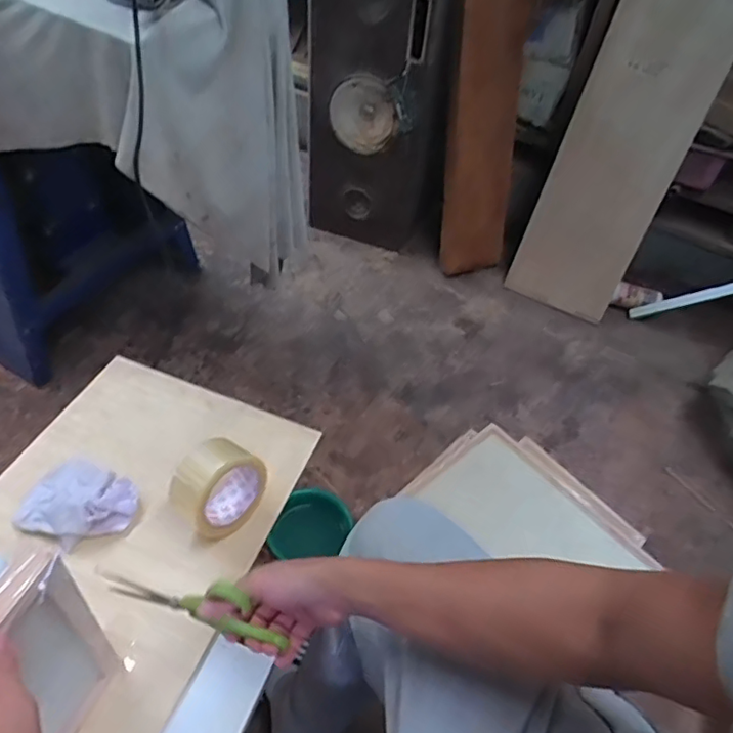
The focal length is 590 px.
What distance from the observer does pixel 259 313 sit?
5.358 ft

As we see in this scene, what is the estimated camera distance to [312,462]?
1320 mm

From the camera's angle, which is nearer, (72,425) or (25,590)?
(25,590)

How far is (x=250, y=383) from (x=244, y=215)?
522mm

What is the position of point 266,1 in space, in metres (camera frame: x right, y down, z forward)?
(-0.155, -0.568, 0.920)

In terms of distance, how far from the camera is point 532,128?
1.91 m

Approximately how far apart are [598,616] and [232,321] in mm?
1367

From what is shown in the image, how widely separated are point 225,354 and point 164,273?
11.55 inches

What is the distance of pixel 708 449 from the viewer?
1466 millimetres

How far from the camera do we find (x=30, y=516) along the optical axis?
2.290 feet

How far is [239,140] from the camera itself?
1.02 meters

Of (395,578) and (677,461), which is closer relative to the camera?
(395,578)

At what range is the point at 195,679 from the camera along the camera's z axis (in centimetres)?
60.9

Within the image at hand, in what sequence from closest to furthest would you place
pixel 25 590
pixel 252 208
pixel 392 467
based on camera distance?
1. pixel 25 590
2. pixel 252 208
3. pixel 392 467

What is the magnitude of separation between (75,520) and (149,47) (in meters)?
0.59

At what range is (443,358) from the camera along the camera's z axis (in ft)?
5.52

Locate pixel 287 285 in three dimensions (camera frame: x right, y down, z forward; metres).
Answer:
(-0.233, -0.239, 1.738)

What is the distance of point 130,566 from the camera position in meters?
0.68

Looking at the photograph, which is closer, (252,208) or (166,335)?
(252,208)

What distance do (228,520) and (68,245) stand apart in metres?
0.99

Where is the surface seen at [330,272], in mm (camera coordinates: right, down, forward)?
(-114, -293, 1851)

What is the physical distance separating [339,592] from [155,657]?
0.24 metres

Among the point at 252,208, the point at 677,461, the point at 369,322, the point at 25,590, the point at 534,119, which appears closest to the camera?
the point at 25,590
